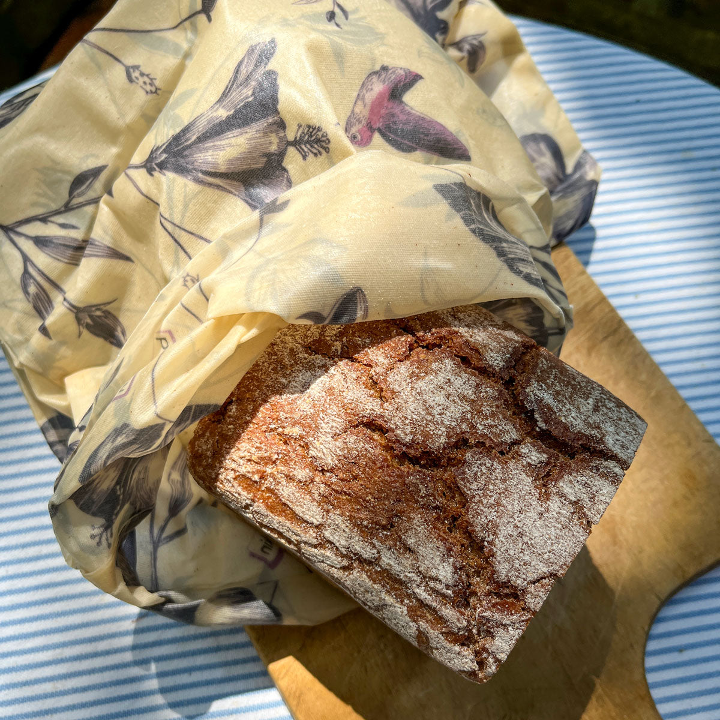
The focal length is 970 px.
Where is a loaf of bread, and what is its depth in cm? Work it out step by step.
Pixel: (422, 471)
Edge pixels: (206, 417), (599, 515)
Apparent span = √((599 − 206)² + (515 − 417)²) = 405 px
Actual span ≈ 17.0 cm
Depth = focal length × actual span ÷ apparent span = 970 × 17.0 ÷ 405 = 40.7 cm
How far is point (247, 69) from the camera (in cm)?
43.5
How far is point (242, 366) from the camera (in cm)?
41.8
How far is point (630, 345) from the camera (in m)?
0.542
